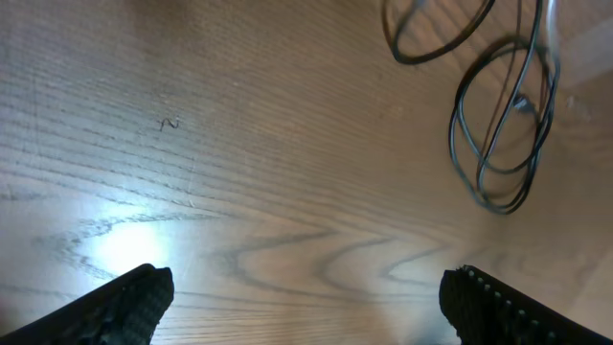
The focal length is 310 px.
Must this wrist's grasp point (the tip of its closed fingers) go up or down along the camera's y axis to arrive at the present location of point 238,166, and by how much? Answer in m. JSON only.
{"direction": "up", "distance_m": 0.039}

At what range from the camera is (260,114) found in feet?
0.715

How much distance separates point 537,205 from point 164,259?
518 mm

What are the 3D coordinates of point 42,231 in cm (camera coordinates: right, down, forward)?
(-16.1, 3.5, 18.6)

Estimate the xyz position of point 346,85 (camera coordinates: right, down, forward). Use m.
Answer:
(0.029, -0.067, 0.239)

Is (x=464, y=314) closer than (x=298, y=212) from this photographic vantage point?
Yes

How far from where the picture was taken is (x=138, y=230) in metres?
0.211

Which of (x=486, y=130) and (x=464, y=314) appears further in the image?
(x=486, y=130)

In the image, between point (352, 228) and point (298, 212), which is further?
point (352, 228)

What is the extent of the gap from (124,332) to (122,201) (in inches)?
5.59

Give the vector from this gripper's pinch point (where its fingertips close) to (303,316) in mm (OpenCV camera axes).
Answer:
(-5, 118, 232)

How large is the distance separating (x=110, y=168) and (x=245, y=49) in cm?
11.1

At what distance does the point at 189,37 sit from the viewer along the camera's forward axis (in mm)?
180

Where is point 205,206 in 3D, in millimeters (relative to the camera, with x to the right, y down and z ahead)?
(-75, 24, 227)

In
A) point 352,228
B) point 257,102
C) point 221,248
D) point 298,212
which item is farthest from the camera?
point 352,228

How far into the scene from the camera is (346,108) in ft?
0.812

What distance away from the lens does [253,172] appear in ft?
0.765

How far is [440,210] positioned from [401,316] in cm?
16.6

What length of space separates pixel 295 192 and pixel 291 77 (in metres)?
0.092

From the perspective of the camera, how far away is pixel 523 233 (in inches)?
19.21

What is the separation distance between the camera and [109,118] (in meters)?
0.178

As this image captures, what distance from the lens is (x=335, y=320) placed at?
0.357m

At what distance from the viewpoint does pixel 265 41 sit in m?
0.200

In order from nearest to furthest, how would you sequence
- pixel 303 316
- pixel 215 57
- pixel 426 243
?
pixel 215 57 < pixel 303 316 < pixel 426 243

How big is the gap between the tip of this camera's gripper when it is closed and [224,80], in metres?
0.148

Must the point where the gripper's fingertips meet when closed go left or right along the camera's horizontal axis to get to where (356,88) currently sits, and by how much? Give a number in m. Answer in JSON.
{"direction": "right", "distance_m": 0.039}

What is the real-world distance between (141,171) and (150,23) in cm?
8.8
